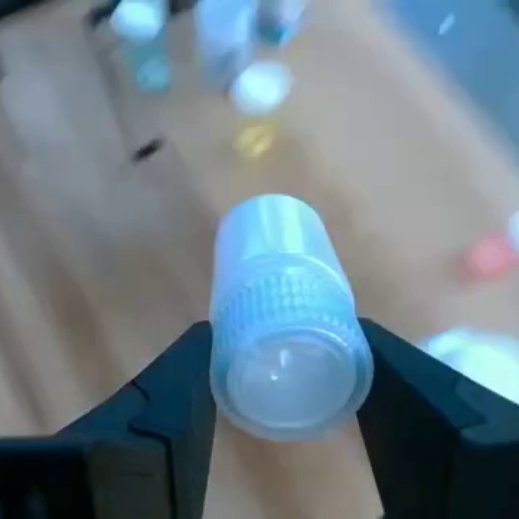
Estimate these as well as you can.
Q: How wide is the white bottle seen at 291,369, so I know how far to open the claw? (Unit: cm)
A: 2.9 cm.
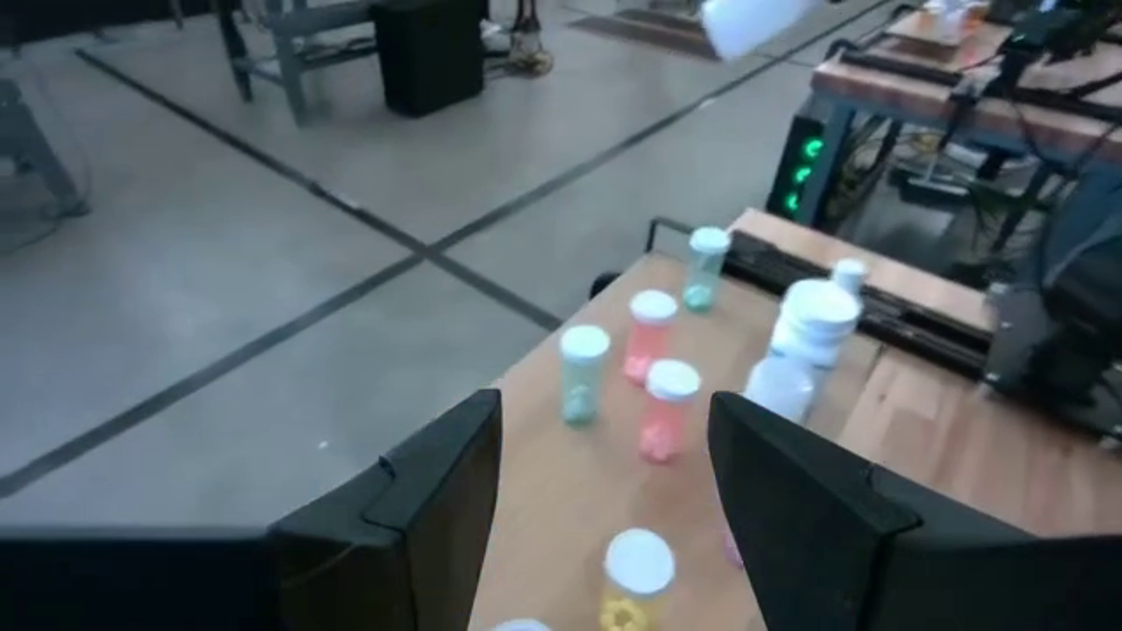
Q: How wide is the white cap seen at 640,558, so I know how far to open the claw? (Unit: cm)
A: 2.7 cm.
